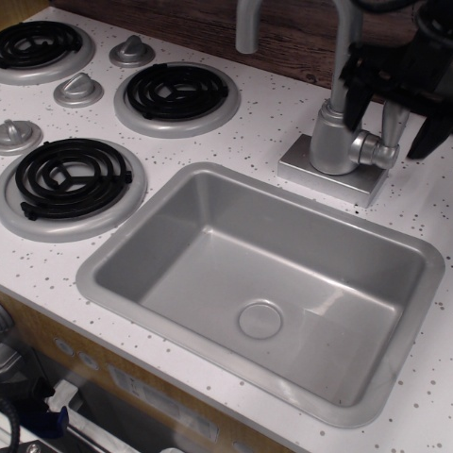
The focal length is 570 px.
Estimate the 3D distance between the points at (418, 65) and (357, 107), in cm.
5.8
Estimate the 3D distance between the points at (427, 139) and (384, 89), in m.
0.049
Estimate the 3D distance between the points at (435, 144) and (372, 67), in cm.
7.3
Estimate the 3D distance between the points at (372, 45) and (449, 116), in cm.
7.4
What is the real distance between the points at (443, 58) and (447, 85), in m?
0.032
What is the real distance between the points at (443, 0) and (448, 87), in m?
0.069
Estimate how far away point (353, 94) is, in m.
0.415
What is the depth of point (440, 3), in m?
0.344
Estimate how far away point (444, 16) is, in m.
0.347
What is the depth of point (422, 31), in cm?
35.4
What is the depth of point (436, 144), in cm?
42.0
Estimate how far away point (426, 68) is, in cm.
37.8
